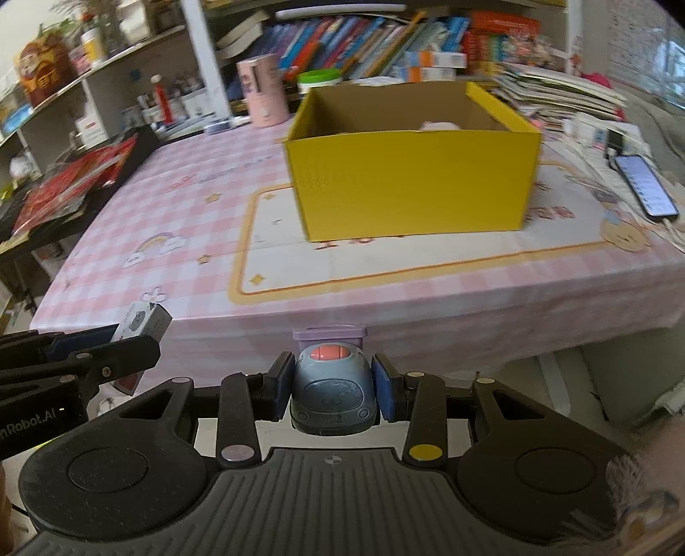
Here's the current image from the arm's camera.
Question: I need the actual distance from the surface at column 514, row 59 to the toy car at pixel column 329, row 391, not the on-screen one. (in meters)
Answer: ~0.949 m

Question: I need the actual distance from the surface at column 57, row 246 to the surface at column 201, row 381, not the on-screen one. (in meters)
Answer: ~1.288 m

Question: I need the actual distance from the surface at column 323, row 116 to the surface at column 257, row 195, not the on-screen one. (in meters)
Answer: ~0.157 m

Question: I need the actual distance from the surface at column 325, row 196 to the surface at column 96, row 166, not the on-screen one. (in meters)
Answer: ~0.694 m

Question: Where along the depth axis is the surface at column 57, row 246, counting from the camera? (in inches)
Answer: Its depth is about 40.7 in.

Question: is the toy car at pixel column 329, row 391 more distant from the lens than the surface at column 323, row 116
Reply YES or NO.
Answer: NO

